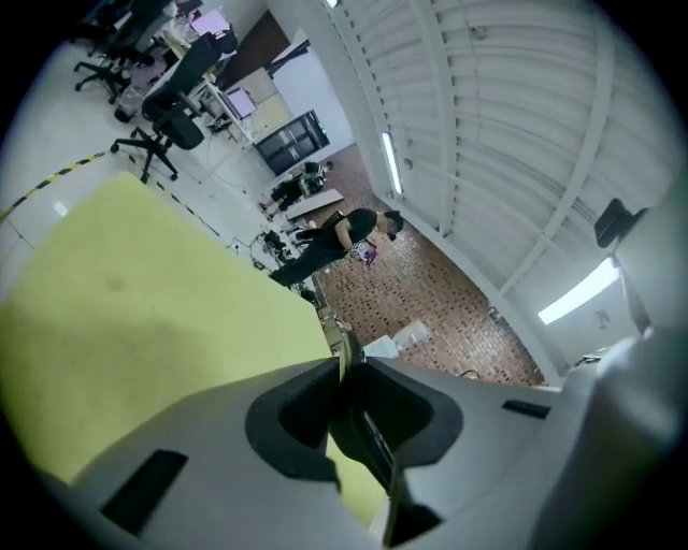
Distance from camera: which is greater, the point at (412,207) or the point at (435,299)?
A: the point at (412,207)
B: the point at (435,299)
A
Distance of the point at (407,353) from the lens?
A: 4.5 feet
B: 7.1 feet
B
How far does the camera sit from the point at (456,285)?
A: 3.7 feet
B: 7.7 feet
B
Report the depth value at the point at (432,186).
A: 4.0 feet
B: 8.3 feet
B
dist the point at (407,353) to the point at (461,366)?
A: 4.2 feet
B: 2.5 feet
B
